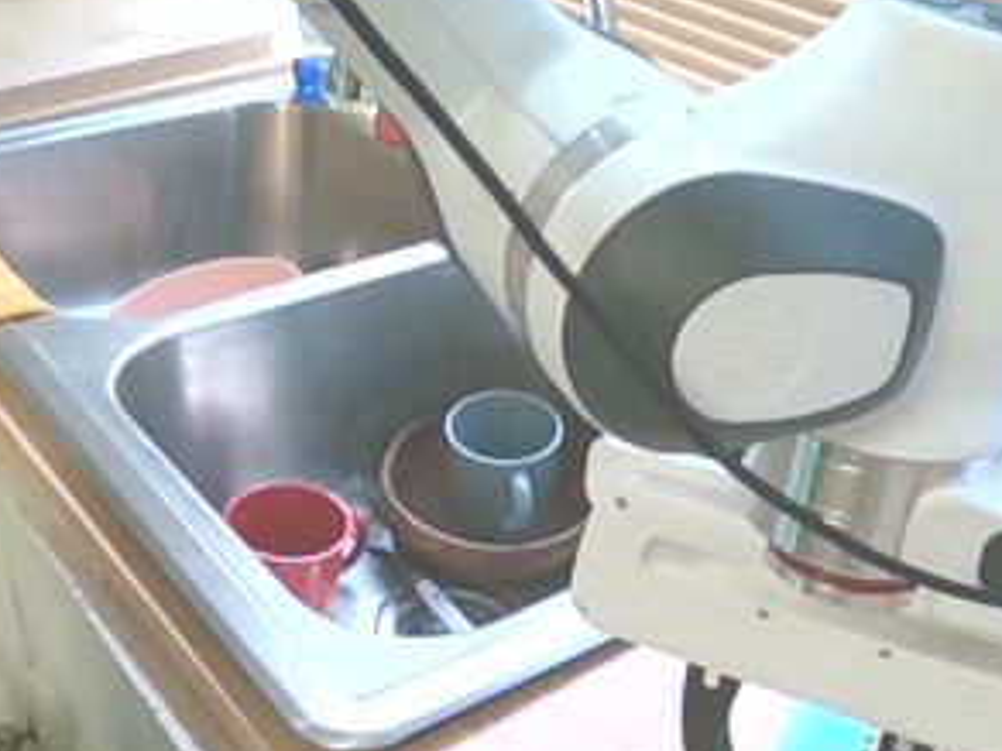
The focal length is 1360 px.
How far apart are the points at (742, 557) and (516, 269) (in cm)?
16.1
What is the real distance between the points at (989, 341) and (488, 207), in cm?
15.4
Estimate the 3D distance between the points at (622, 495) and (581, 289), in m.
0.158
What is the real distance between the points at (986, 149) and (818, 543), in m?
0.136
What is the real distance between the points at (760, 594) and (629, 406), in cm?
15.1
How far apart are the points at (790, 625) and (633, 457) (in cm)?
8.4
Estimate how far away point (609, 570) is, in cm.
53.0
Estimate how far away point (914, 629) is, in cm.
47.6
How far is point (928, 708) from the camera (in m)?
0.484
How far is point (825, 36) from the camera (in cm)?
38.3
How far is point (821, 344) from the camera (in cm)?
37.1
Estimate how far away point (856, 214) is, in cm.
36.2
